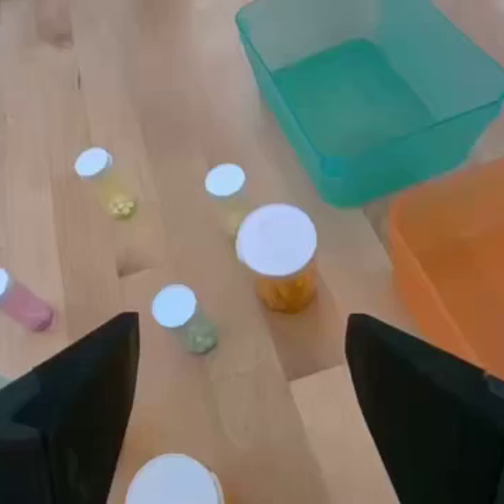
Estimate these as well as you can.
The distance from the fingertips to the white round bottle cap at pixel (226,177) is 0.194 meters.
